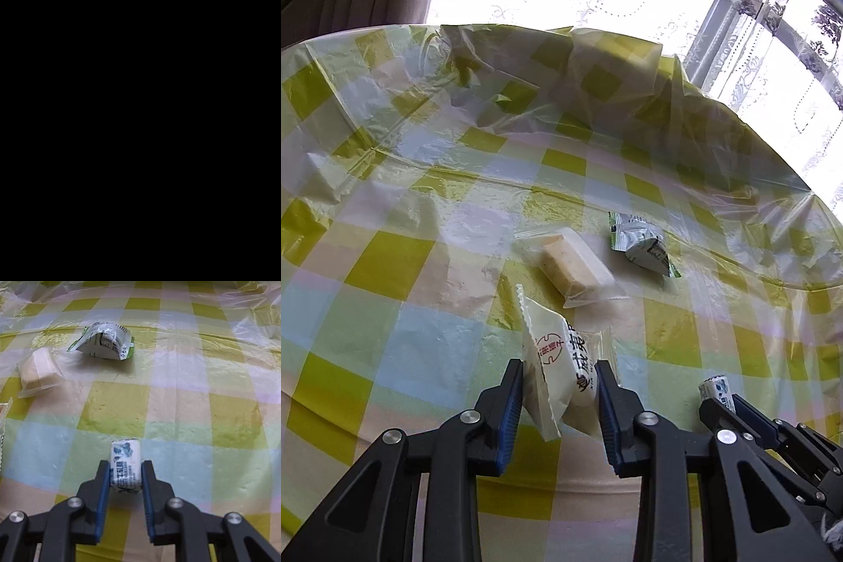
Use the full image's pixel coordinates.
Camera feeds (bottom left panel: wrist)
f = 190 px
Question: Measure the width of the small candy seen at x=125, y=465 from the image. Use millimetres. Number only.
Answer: 19

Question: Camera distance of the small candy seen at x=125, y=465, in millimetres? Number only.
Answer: 114

